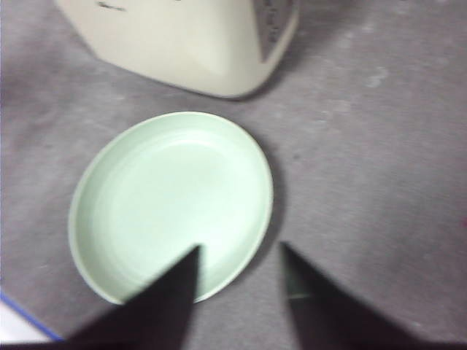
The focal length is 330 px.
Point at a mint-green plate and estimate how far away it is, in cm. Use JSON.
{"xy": [182, 181], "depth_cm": 34.9}
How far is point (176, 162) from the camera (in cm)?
36.1
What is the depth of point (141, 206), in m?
0.345
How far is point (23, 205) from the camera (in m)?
0.378
